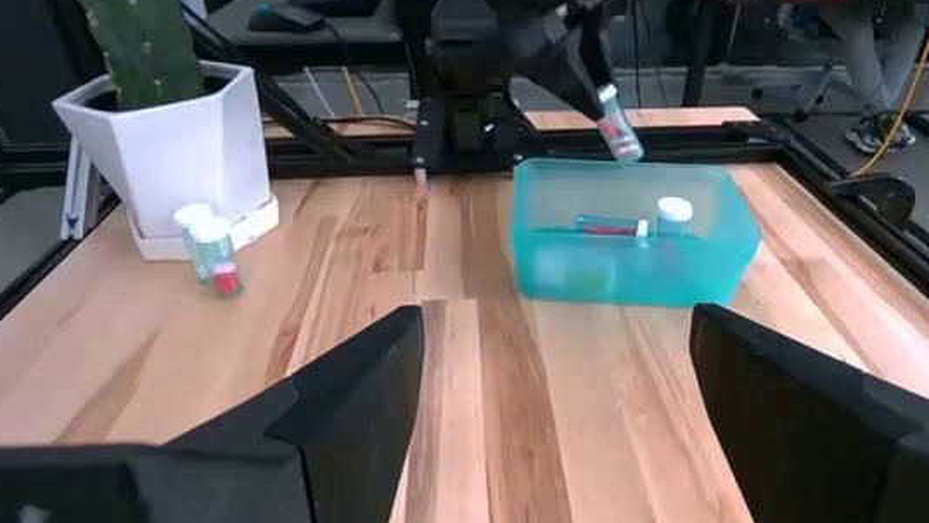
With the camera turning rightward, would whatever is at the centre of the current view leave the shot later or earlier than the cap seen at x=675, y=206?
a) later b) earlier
b) earlier
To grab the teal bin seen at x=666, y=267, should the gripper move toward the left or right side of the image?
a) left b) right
b) right
